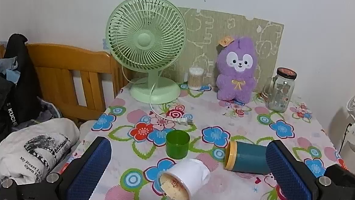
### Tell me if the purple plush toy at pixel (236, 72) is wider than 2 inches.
Yes.

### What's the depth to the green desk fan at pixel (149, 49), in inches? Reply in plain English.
From the lens, the green desk fan at pixel (149, 49) is about 18.3 inches away.

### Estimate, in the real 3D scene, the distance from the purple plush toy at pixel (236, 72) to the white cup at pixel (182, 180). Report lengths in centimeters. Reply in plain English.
The actual distance between the purple plush toy at pixel (236, 72) and the white cup at pixel (182, 180) is close to 41.6 centimeters.

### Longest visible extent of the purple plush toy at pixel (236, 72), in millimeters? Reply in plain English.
The length of the purple plush toy at pixel (236, 72) is about 221 millimeters.

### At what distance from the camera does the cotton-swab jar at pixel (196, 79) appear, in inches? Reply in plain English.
In this image, the depth of the cotton-swab jar at pixel (196, 79) is roughly 26.4 inches.

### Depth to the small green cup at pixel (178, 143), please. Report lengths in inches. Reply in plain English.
The range from the camera to the small green cup at pixel (178, 143) is 16.0 inches.

